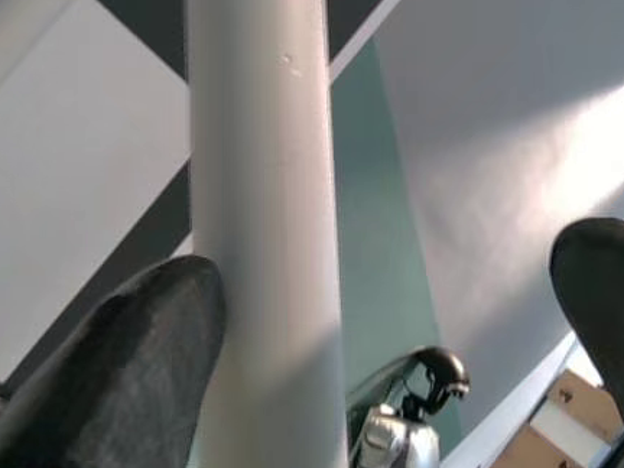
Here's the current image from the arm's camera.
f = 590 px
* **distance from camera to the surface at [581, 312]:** 4 inches.
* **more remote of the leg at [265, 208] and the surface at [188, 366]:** The leg at [265, 208].
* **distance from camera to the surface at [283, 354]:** 4 inches.
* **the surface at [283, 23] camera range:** 4 inches.
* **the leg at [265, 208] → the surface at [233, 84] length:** 1 inch.
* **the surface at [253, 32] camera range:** 4 inches.
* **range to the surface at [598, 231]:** 4 inches.
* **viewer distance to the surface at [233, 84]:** 4 inches.
